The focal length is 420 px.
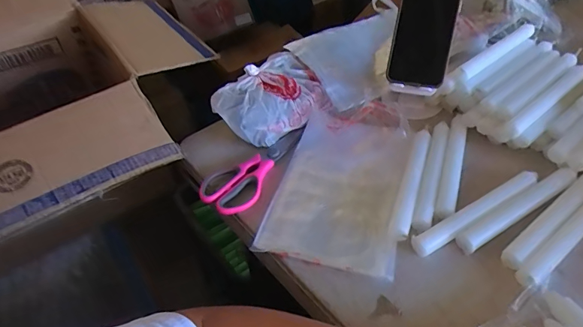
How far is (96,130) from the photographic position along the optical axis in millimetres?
560

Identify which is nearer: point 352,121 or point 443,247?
point 443,247

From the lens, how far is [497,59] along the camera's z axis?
644mm

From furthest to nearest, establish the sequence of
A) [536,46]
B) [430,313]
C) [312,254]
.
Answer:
[536,46]
[312,254]
[430,313]

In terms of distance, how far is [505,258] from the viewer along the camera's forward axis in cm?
43.7

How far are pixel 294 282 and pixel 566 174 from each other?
1.184ft

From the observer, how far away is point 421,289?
17.07 inches

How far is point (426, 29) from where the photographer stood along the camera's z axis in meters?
0.592

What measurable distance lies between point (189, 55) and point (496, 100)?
0.633 m

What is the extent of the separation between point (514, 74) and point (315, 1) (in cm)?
188.3

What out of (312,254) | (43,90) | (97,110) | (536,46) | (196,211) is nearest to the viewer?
(312,254)

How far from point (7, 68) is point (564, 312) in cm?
101.0

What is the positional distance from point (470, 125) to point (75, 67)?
758 millimetres

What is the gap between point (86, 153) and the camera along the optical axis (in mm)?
573

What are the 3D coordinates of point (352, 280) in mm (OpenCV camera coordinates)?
(65, 124, 440)

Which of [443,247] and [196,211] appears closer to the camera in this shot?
[443,247]

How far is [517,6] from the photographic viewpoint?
796 mm

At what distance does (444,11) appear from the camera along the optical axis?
57.6 cm

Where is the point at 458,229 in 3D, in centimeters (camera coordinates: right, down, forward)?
(18.6, 7.4, 46.3)

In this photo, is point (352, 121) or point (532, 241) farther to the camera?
point (352, 121)

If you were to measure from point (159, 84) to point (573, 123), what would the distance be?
0.980 metres

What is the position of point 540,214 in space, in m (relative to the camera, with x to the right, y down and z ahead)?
(0.283, 0.058, 0.474)

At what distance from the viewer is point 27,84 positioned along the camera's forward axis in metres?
0.832
